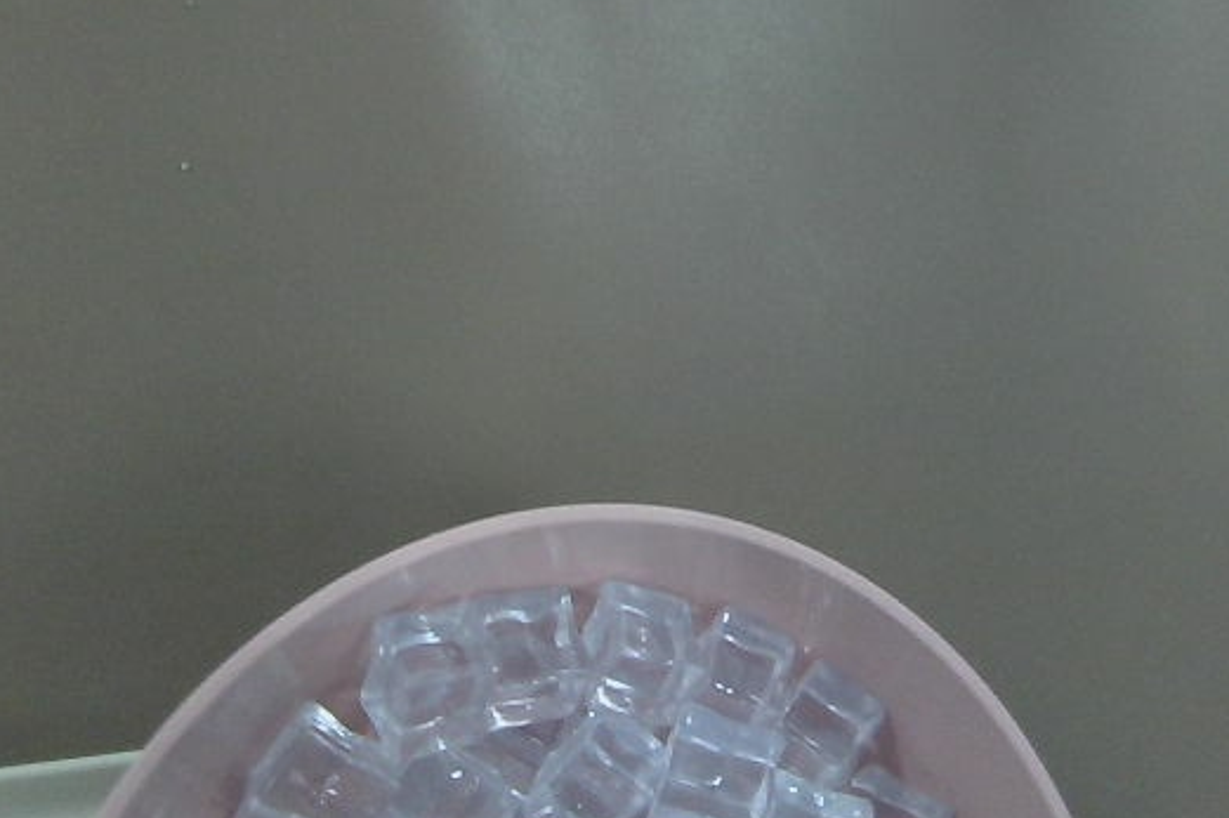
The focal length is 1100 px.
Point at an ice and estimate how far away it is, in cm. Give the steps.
Position in the image: (715, 793)
Edges: (668, 767), (768, 798)
Size in pixels = sqrt((768 - 668)^2 + (798 - 767)^2) = 105 px
Real size: about 2.2 cm
Depth = focal length * real size / size in pixels = 1100 * 2.2 / 105 = 23.0 cm
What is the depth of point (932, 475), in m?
0.350
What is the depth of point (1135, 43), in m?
0.439
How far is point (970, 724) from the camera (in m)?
0.243
